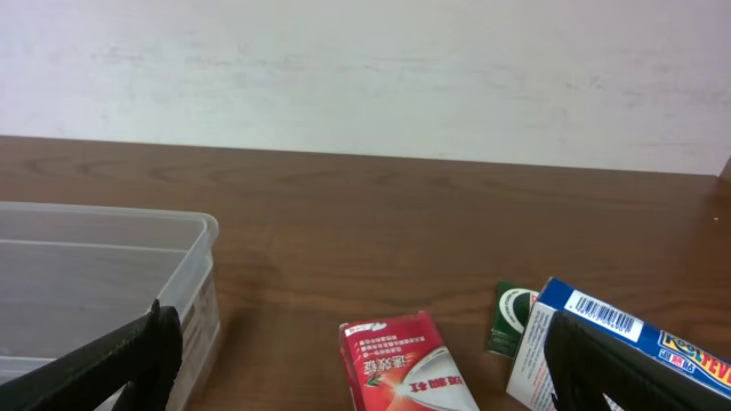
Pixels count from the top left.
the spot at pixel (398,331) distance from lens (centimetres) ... 26
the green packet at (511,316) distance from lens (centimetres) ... 29
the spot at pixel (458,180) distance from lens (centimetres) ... 54
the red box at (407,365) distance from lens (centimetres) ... 24
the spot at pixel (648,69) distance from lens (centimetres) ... 52
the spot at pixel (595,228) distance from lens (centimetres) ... 45
